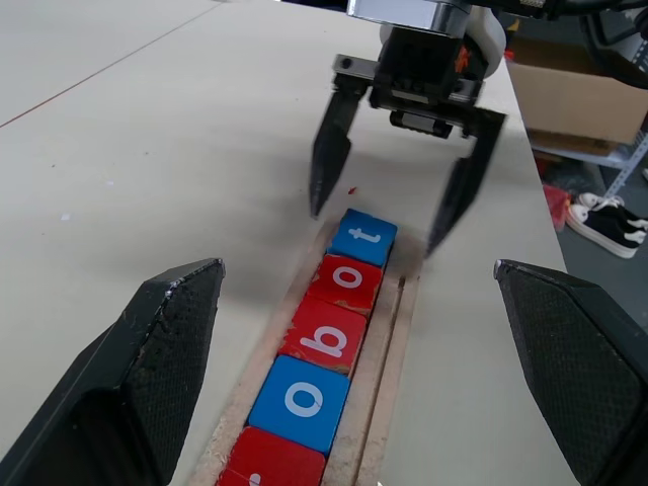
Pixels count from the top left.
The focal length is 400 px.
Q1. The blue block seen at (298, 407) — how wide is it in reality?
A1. roughly 1.1 in

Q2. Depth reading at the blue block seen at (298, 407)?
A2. roughly 5.4 in

